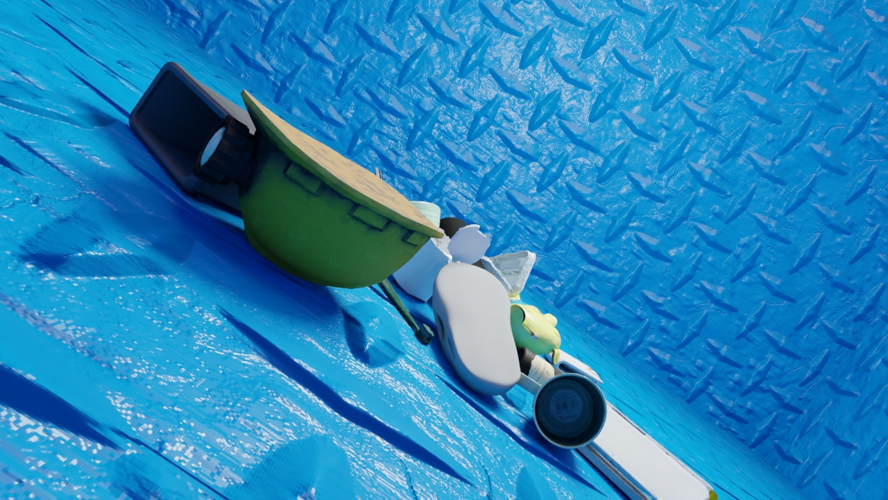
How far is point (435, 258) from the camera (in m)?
0.94
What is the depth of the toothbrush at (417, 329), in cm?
85.0
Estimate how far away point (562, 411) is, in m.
0.72
